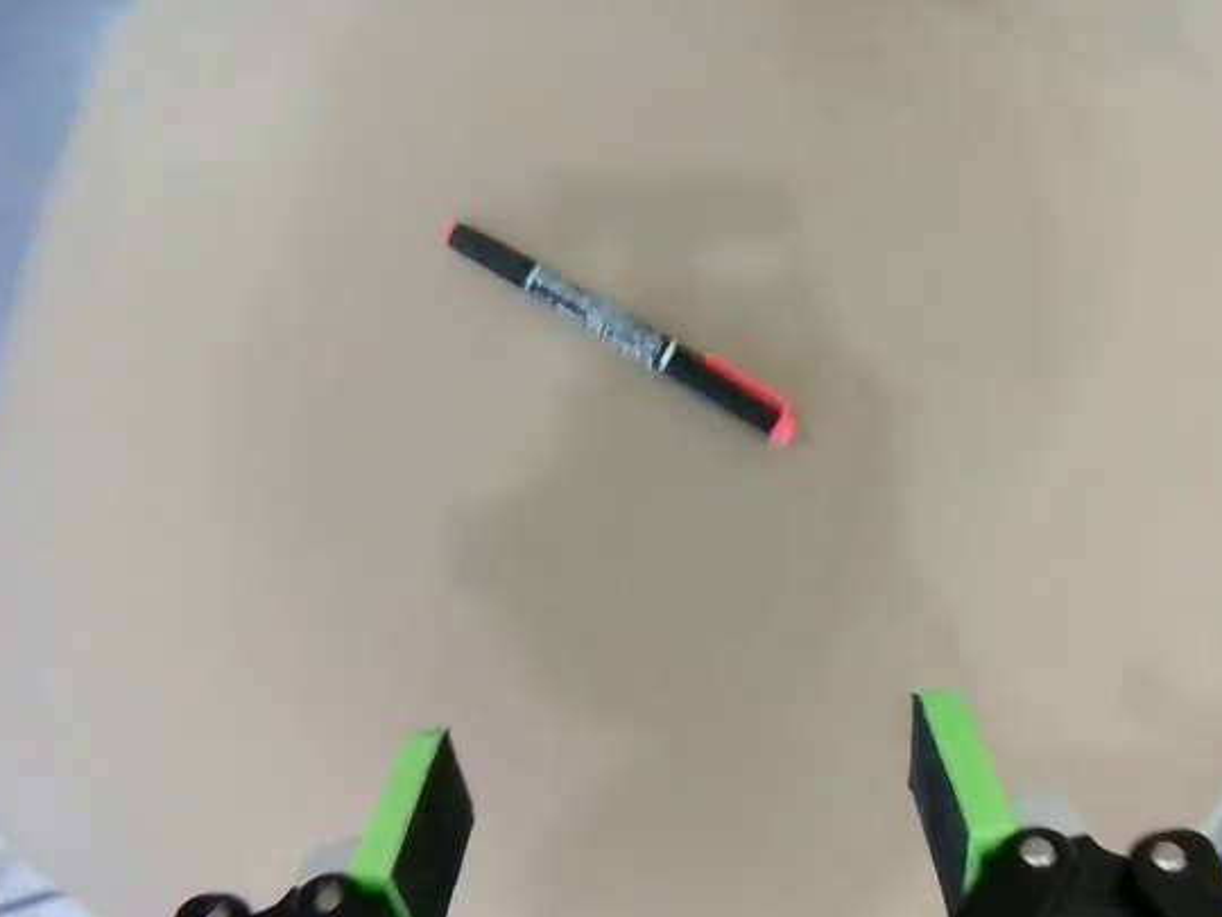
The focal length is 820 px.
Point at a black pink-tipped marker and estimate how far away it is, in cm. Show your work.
Pixel: (752, 401)
Opposite edges: (456, 226), (795, 431)
Size in the image = sqrt((795 - 456)^2 + (431 - 226)^2) = 396 px
Actual size ≈ 13.5 cm
Depth = focal length * actual size / size in the image = 820 * 13.5 / 396 = 28.0 cm
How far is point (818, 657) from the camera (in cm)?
29.9
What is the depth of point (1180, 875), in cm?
8.1
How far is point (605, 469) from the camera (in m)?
0.288
